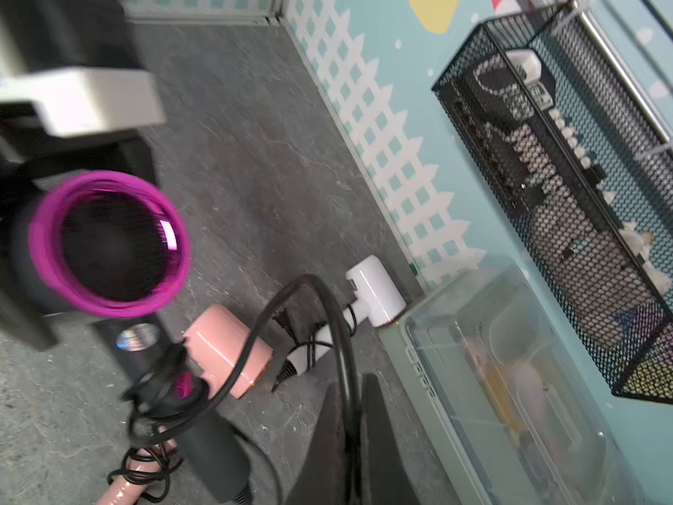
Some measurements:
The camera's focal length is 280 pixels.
Work out how far the surface at x=520, y=112 is from the camera's viewpoint.
A: 158 millimetres B: 285 millimetres
B: 285 millimetres
Give me the depth of the handle at x=158, y=384.
A: 321 millimetres B: 189 millimetres
B: 189 millimetres
Compared with the surface at x=411, y=442, is the green lidded box at x=495, y=371 closer to the camera?
A: Yes B: No
A: Yes
Depth reading at the surface at x=61, y=224?
A: 42 millimetres B: 77 millimetres C: 141 millimetres D: 23 millimetres
C: 141 millimetres
distance from camera to the surface at x=177, y=134?
A: 513 millimetres B: 2062 millimetres C: 256 millimetres D: 1029 millimetres
A: 513 millimetres
Camera distance of the surface at x=206, y=343?
A: 93 millimetres B: 384 millimetres C: 189 millimetres
B: 384 millimetres
